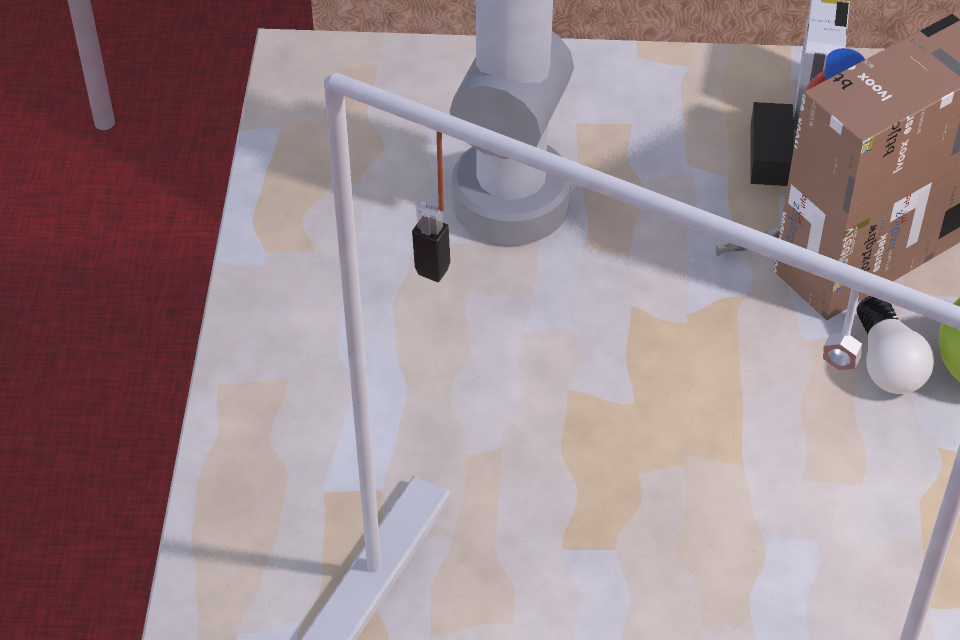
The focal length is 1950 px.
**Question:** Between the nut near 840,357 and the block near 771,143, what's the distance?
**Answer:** 0.65 meters.

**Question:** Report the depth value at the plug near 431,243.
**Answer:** 1.02 meters.

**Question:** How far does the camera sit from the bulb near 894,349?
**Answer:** 1.40 meters.

